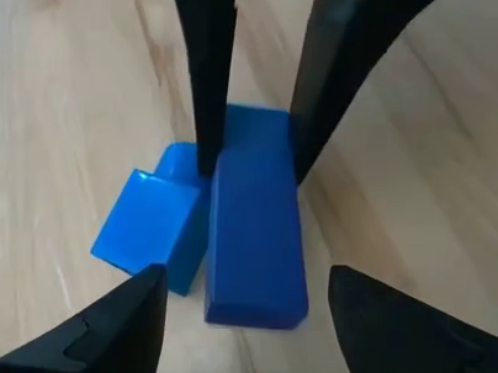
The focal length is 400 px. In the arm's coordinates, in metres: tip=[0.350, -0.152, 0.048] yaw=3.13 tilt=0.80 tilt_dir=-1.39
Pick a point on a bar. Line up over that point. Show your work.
Bar: pixel (253, 240)
Spot straight below the gripper: (248, 289)
Offset right in the image ~ 0.003 m
Offset up in the image ~ 0.011 m
Image right, in the arm's axes = (cos(yaw), sin(yaw)) = (cos(3.13), sin(3.13)) = (-1.000, 0.012)
Image up, in the arm's axes = (-sin(yaw), cos(yaw)) = (-0.012, -1.000)
Move = offset right * image right + offset up * image up = 0.003 * (-1.000, 0.012) + 0.011 * (-0.012, -1.000) = (-0.003, -0.011) m
Goal = tip + move = (0.350, -0.152) + (-0.003, -0.011) = (0.347, -0.163) m
Distance to move = sqrt((-0.003)**2 + (-0.011)**2) = 0.011 m
Already lined up (within 0.02 m)? 0.011 < 0.02, so yes
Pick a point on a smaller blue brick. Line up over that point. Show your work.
Smaller blue brick: pixel (147, 228)
Spot straight below the gripper: (248, 289)
Offset right in the image ~ -0.039 m
Offset up in the image ~ 0.032 m
Image right, in the arm's axes = (cos(yaw), sin(yaw)) = (cos(3.13), sin(3.13)) = (-1.000, 0.012)
Image up, in the arm's axes = (-sin(yaw), cos(yaw)) = (-0.012, -1.000)
Move = offset right * image right + offset up * image up = -0.039 * (-1.000, 0.012) + 0.032 * (-0.012, -1.000) = (0.039, -0.032) m
Goal = tip + move = (0.350, -0.152) + (0.039, -0.032) = (0.389, -0.184) m
Distance to move = sqrt(0.039**2 + (-0.032)**2) = 0.050 m
Already lined up (within 0.02 m)? 0.050 >= 0.02, so no
